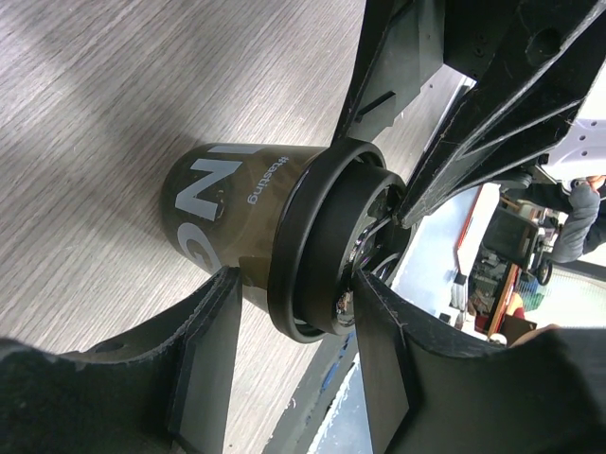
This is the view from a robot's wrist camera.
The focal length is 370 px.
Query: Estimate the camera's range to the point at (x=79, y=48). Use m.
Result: 0.144 meters
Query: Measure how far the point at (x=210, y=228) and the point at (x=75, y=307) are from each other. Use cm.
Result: 7.7 centimeters
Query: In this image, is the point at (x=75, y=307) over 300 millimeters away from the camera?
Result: no
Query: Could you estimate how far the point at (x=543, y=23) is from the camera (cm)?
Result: 10.6 centimeters
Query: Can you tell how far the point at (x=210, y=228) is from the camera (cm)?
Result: 15.5 centimeters
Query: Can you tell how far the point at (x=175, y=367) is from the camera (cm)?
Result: 7.0 centimeters
